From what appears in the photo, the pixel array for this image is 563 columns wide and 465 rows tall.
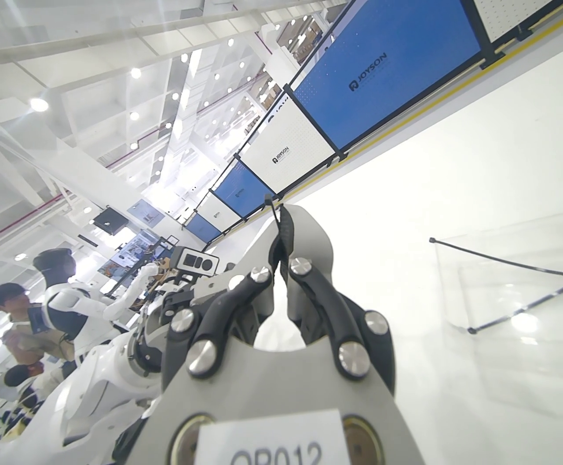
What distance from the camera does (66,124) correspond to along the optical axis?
5136 millimetres

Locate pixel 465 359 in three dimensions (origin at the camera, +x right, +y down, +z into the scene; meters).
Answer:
(0.145, 0.110, 0.158)

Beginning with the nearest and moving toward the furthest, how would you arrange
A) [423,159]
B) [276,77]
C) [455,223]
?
[455,223] → [423,159] → [276,77]

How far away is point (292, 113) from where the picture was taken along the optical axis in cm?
238.4

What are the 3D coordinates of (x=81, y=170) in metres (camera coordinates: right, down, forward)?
(-4.958, -1.252, 4.762)

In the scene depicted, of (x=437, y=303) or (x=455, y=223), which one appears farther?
(x=455, y=223)

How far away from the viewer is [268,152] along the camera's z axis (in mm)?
2876

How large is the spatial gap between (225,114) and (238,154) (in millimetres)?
4882

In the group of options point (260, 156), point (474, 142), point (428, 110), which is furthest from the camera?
point (260, 156)

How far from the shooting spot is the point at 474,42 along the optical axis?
1.52 m

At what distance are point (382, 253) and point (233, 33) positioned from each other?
8992mm

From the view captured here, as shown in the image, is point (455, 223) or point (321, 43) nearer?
point (455, 223)

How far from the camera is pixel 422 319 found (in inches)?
7.78

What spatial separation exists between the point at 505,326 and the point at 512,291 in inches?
1.24

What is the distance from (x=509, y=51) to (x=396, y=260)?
2.31 metres

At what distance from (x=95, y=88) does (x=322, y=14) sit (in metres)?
7.71

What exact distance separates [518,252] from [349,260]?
0.19 meters

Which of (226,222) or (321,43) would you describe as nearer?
(321,43)

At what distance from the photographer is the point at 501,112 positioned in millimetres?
307

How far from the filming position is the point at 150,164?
6558mm

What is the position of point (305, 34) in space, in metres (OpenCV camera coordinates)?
(0.753, -6.711, 7.051)

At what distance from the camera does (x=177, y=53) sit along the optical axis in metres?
5.70

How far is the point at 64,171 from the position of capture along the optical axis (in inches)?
181.34
